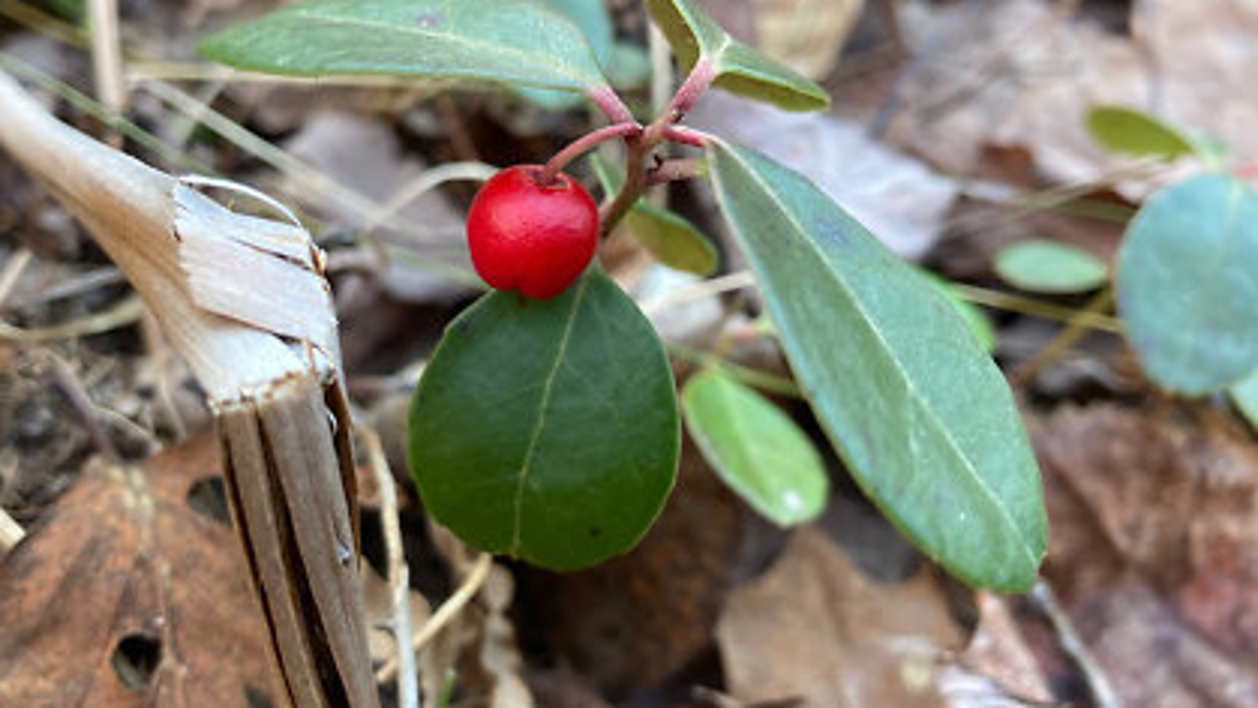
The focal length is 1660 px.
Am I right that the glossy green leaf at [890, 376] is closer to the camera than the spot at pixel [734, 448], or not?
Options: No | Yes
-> Yes
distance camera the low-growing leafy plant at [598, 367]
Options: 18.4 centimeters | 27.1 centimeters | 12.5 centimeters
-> 12.5 centimeters
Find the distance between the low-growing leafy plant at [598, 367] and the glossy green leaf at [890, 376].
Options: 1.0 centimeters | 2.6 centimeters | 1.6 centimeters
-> 2.6 centimeters
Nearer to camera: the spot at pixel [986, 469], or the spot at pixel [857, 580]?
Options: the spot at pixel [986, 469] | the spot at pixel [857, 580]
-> the spot at pixel [986, 469]
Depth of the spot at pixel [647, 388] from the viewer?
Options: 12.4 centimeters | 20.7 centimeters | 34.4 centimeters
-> 12.4 centimeters
